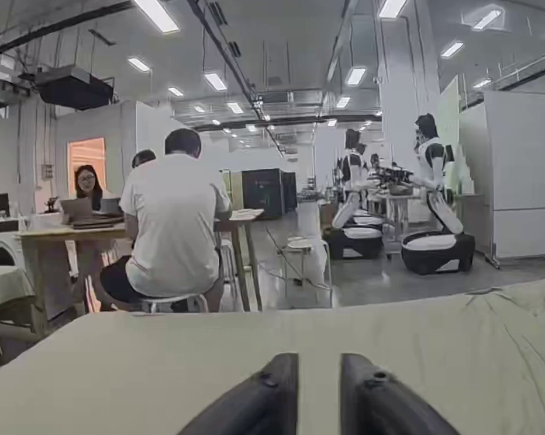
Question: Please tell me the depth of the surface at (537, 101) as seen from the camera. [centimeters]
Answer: 253.2 cm

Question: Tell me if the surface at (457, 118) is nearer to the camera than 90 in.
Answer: no

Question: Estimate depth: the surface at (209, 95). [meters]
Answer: 8.586 m

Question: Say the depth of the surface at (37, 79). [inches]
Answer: 207.3 in

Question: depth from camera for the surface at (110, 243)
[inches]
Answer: 106.9 in

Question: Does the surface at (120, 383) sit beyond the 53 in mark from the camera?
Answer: no

